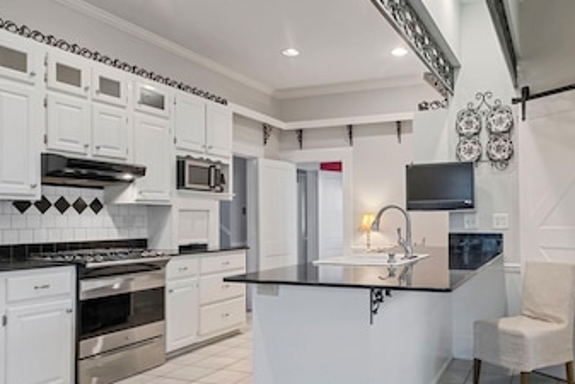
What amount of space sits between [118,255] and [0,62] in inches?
60.6

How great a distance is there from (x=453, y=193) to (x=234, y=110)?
9.18 ft

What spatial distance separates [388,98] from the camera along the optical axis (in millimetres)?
6012

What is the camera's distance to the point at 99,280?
3.72m

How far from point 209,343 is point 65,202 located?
6.06ft

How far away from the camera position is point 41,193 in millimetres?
3902

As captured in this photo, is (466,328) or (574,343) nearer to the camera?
(574,343)

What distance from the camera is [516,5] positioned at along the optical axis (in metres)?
3.61

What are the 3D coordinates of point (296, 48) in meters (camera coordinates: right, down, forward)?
(0.13, -1.46, 5.08)

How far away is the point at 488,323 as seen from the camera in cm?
320

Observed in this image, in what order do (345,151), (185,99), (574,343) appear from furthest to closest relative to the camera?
(345,151)
(185,99)
(574,343)

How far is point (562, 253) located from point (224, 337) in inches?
132

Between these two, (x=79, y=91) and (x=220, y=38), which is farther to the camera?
(x=220, y=38)

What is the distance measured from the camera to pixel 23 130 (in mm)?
3590

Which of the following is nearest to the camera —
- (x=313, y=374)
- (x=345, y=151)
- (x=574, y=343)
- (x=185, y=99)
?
(x=313, y=374)

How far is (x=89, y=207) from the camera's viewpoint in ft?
14.3

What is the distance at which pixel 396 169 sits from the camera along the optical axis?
5.81m

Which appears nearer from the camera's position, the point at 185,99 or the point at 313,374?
the point at 313,374

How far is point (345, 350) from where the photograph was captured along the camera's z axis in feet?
7.49

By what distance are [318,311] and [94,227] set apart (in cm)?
271

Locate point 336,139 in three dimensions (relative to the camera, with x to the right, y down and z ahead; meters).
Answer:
(0.69, -0.68, 6.38)

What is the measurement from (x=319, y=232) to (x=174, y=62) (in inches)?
159

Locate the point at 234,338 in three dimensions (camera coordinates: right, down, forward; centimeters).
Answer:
(-52, 153, 506)
